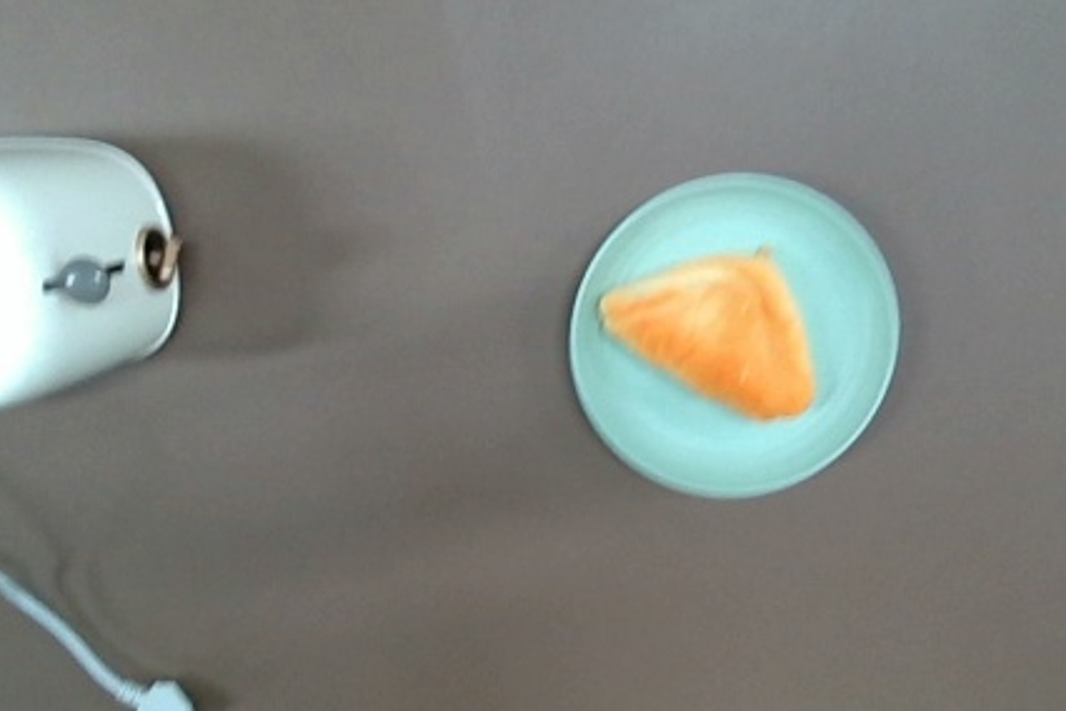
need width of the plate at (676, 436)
About 20.0 cm

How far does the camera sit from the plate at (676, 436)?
About 62.2 cm

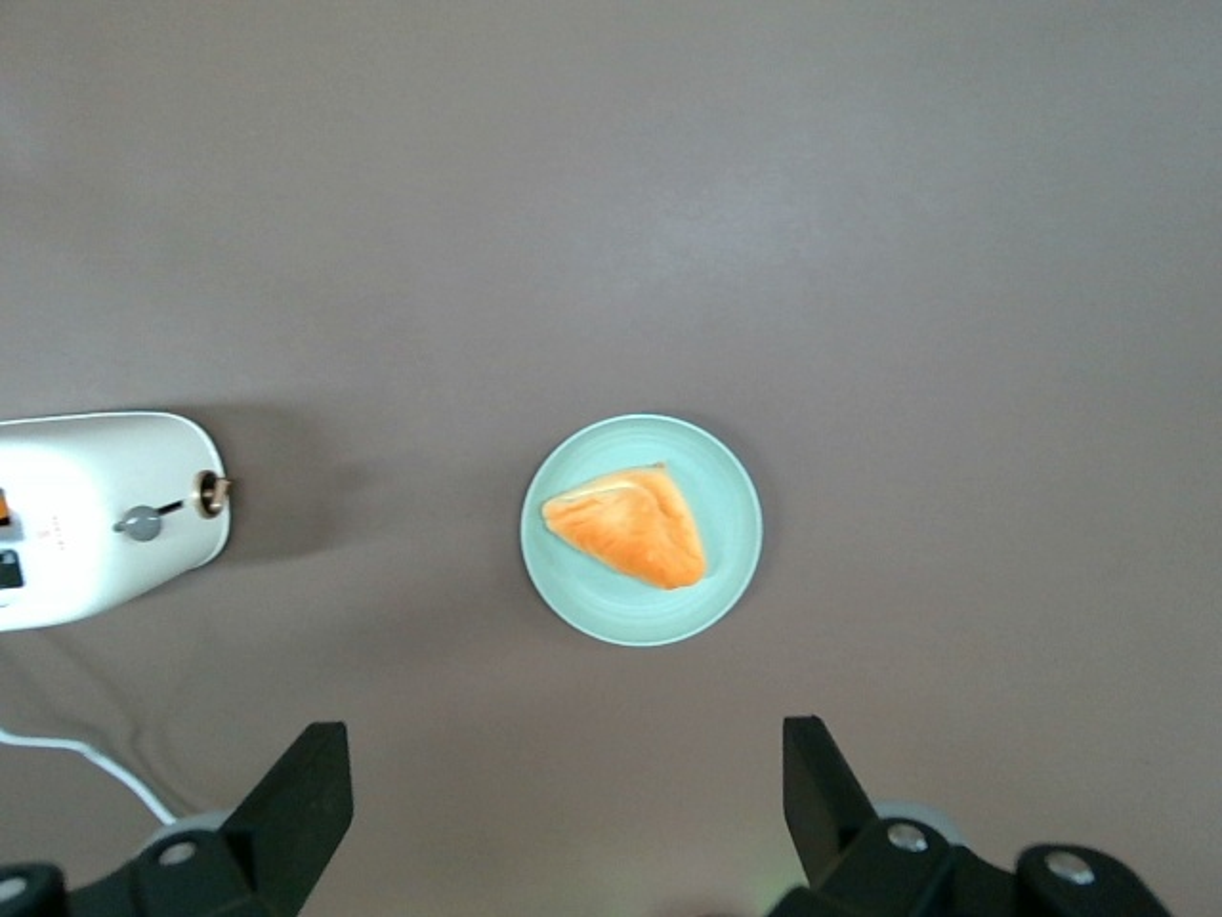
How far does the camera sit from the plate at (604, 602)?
About 63.3 cm

